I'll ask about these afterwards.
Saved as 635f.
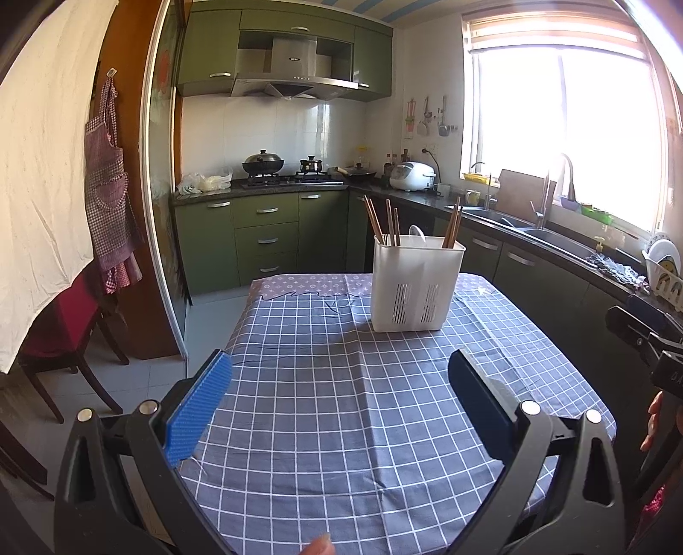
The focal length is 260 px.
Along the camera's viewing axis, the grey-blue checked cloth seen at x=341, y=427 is 28 centimeters out.
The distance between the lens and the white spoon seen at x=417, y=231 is 43 centimeters.
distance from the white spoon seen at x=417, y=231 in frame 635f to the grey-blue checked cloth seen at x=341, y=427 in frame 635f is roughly 33 centimeters
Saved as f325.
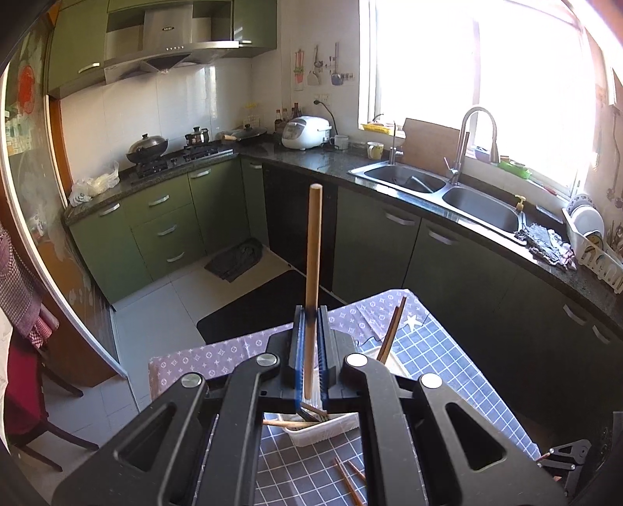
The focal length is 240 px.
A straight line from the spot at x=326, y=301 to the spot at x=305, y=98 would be 149 centimeters long.
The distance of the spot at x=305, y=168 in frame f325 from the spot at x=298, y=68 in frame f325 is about 108 centimeters.
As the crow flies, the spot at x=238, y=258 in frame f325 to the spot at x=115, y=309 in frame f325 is 109 centimeters.
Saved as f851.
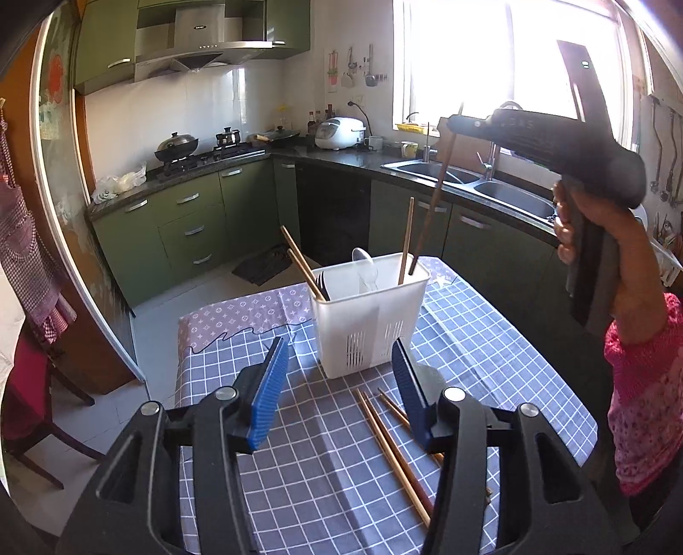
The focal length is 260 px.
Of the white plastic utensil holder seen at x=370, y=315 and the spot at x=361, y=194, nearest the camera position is the white plastic utensil holder seen at x=370, y=315.
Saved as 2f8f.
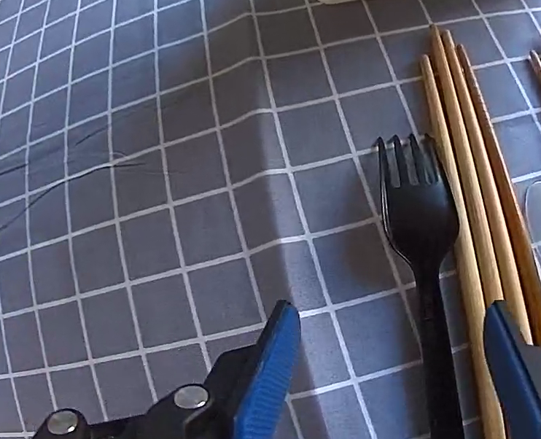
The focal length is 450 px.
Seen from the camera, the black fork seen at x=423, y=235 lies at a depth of 15 centimeters.
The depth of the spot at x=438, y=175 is 16 centimeters.
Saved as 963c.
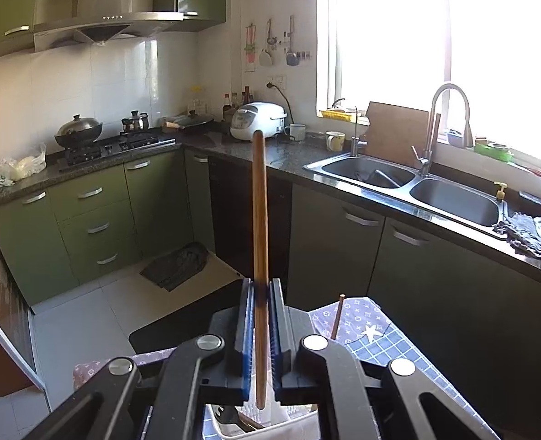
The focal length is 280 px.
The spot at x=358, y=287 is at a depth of 102 centimeters.
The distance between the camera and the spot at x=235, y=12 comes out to 160 centimeters.
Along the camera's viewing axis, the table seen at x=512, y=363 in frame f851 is 37 centimeters out.
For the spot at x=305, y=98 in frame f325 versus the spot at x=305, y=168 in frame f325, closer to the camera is the spot at x=305, y=168 in frame f325.
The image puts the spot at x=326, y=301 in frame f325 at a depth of 143 centimeters.
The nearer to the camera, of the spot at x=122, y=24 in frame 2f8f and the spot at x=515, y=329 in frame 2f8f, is the spot at x=515, y=329 in frame 2f8f.
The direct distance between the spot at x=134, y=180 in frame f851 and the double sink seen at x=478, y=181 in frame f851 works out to 198 centimeters.
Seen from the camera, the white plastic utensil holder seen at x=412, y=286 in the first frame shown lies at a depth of 41 centimeters.
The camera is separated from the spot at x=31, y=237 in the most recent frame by 113 centimeters.
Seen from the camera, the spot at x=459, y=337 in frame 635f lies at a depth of 43 centimeters.
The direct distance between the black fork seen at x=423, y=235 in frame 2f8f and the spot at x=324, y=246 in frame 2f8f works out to 4 centimeters.
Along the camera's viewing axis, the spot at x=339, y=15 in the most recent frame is 128 centimeters out.
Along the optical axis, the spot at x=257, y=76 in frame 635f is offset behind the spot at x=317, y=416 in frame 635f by 105 centimeters.
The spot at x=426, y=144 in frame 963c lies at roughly 107 centimeters from the camera.
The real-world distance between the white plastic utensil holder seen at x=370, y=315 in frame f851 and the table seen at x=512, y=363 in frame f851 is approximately 29 centimeters.
